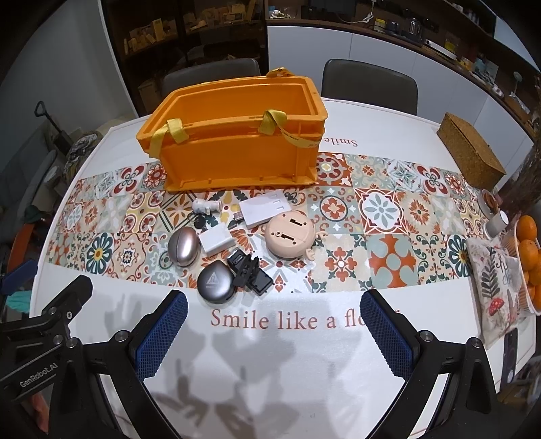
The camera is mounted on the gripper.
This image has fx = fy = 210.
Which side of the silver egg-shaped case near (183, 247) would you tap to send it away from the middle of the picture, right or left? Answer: Right.
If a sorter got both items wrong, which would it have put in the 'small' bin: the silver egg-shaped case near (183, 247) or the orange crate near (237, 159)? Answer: The orange crate.
